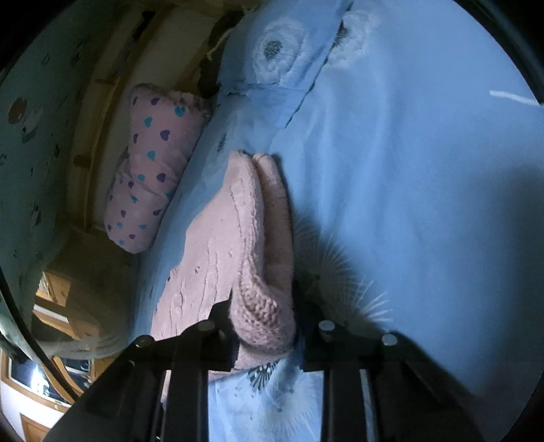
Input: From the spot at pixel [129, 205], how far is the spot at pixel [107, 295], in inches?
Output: 32.3in
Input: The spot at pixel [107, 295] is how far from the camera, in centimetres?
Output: 114.9cm
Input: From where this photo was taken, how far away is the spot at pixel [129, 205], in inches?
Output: 32.9in
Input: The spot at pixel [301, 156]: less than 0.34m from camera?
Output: yes
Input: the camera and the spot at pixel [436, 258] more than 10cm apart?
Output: no
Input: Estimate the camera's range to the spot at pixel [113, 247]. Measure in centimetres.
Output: 144.2cm
